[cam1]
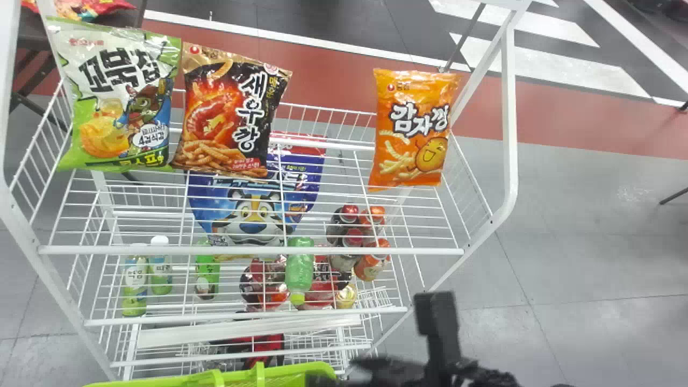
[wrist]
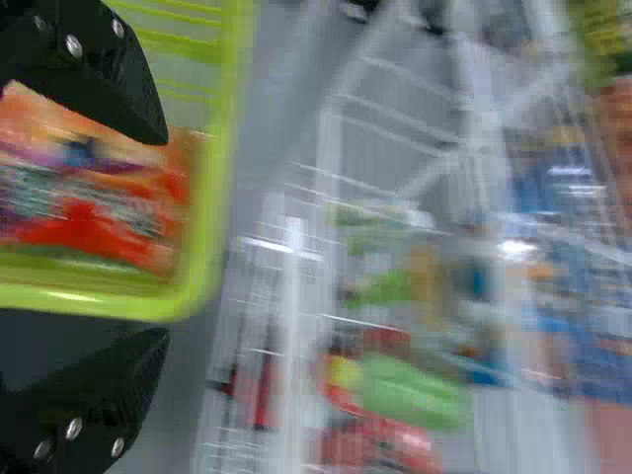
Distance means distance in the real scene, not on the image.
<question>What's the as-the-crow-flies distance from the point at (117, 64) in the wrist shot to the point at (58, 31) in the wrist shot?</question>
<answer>~0.023 metres</answer>
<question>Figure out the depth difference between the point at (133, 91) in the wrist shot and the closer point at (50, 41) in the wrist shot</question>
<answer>~0.036 metres</answer>
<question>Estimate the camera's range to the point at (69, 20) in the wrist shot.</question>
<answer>~0.092 metres</answer>
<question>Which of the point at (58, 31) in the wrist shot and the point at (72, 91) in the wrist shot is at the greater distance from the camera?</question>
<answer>The point at (72, 91) in the wrist shot</answer>
